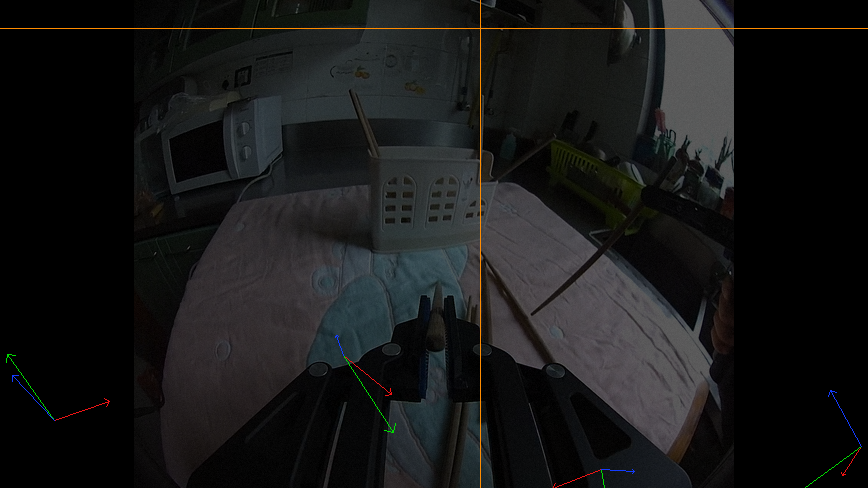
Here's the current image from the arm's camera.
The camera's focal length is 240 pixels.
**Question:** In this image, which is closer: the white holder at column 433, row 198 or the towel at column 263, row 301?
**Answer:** Of the white holder at column 433, row 198 and the towel at column 263, row 301, the lower depth value goes to the towel.

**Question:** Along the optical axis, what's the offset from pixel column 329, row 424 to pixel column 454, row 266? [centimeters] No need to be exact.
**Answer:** The range offset of pixel column 454, row 266 beyond pixel column 329, row 424 is 29 centimetres.

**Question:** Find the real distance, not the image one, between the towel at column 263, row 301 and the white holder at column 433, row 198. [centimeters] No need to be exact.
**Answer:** The 3D distance between the towel at column 263, row 301 and the white holder at column 433, row 198 comes to 26 centimetres.

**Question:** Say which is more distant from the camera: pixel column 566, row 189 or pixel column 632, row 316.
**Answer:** Between pixel column 566, row 189 and pixel column 632, row 316, the one lying at greater depth is pixel column 566, row 189.

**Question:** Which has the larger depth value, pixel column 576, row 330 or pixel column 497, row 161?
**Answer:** For pixel column 576, row 330 versus pixel column 497, row 161, the deeper object is pixel column 497, row 161.

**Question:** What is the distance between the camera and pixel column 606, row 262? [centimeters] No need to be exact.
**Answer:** The camera is separated from pixel column 606, row 262 by 40 centimetres.

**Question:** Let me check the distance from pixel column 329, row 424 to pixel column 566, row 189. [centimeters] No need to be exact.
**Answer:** Pixel column 329, row 424 and pixel column 566, row 189 are 95 centimetres apart.

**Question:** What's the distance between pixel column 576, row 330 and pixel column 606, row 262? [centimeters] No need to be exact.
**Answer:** Taking depth into account, pixel column 576, row 330 and pixel column 606, row 262 are 23 centimetres apart.

